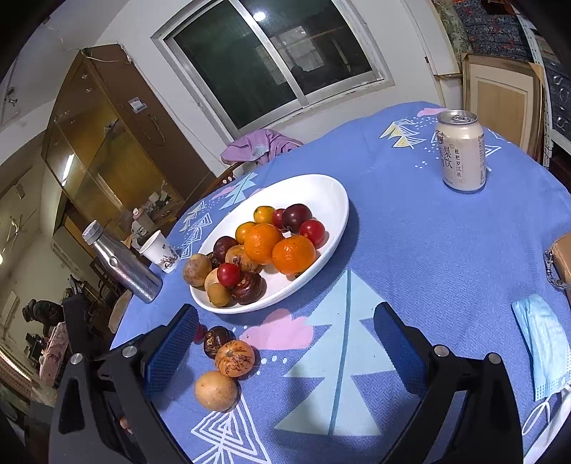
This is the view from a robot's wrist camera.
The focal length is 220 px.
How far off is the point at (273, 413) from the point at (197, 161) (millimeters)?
Approximately 1568 millimeters
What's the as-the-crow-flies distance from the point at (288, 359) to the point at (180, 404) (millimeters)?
Approximately 161 millimeters
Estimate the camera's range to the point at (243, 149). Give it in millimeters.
Approximately 1111 millimeters
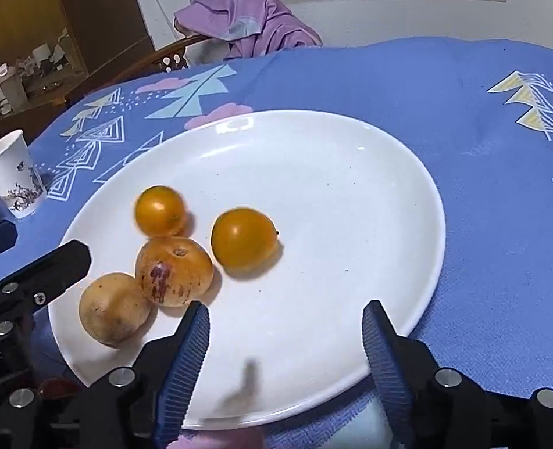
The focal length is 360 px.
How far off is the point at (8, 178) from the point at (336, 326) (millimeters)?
Approximately 359 millimeters
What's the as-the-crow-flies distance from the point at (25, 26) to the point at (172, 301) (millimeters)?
Approximately 1794 millimeters
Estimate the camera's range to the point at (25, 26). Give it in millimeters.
Approximately 1184 millimeters
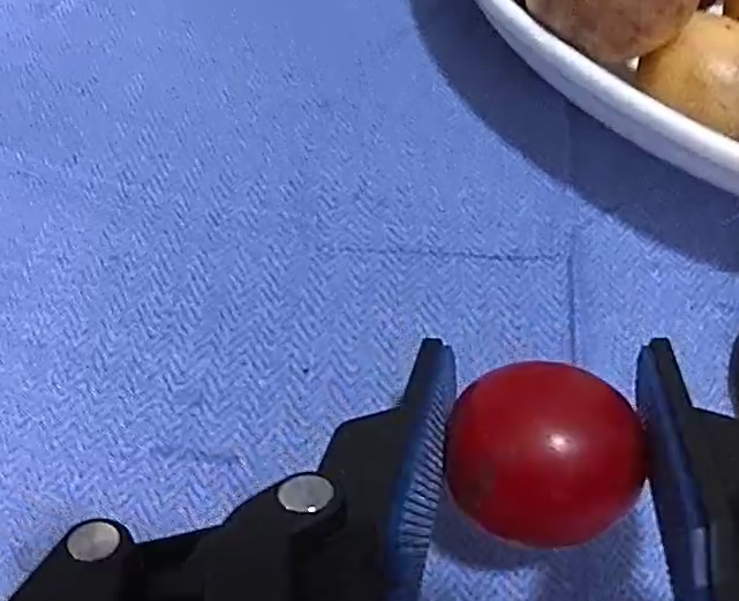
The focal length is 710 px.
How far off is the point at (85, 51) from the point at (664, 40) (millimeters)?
Approximately 172 millimeters
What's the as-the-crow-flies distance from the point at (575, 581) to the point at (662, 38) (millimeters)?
Approximately 122 millimeters
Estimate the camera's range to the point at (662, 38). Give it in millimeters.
Approximately 147 millimeters
